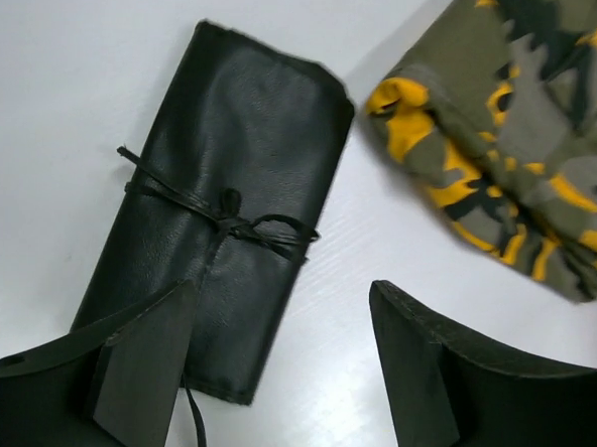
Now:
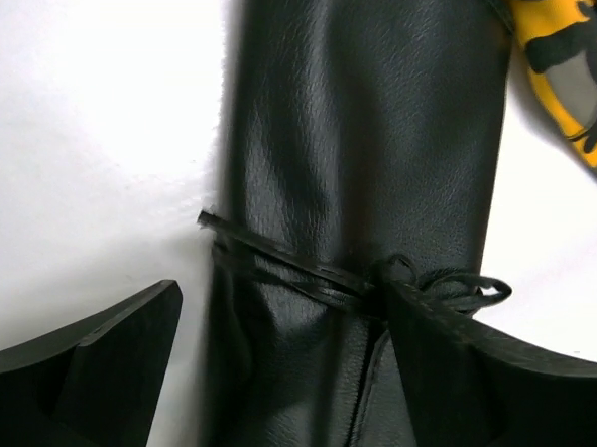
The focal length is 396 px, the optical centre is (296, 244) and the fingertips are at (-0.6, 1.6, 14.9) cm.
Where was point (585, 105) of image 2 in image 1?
[489, 232]
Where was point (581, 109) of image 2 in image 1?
[488, 235]
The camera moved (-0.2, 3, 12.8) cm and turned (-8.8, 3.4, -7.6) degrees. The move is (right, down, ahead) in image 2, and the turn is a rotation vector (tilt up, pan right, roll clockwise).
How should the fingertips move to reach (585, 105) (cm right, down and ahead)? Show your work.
In image 1: (489, 232)
Lens distortion: small
Corrected for the turn = (489, 232) rotated by (8.8, -3.4, 7.6) degrees = (467, 196)
Shift in x = 467 − 585 = -118 px
Pixels from centre = 467 − 296 = 171 px
Depth = (focal length × move right − pixels from centre × move ahead) ÷ shift = (396 × (-0.2) − 171 × 12.8) ÷ (-118) = (-79.2 − 2188.8) ÷ (-118) = -2268 ÷ (-118) = 19.2 cm
Right of the camera ≈ 14.2 cm
Down from the camera ≈ -6.9 cm
From the fingertips = (right, down, depth) − fingertips = (14.2, -6.9, 19.2) − (-0.6, 1.6, 14.9) = (14.8, -8.5, 4.3) cm
Is that point where the fingertips would close? no
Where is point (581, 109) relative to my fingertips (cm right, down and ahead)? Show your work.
In image 1: (488, 235)
Lens distortion: small
Corrected for the turn = (488, 235) rotated by (8.8, -3.4, 7.6) degrees = (465, 198)
Shift in x = 465 − 581 = -116 px
Pixels from centre = 465 − 296 = 169 px
Depth = (focal length × move right − pixels from centre × move ahead) ÷ shift = (396 × (-0.2) − 169 × 12.8) ÷ (-116) = (-79.2 − 2163.2) ÷ (-116) = -2242.4 ÷ (-116) = 19.3 cm
Right of the camera ≈ 14.1 cm
Down from the camera ≈ -6.7 cm
From the fingertips = (right, down, depth) − fingertips = (14.1, -6.7, 19.3) − (-0.6, 1.6, 14.9) = (14.7, -8.3, 4.4) cm
Is that point where the fingertips would close? no
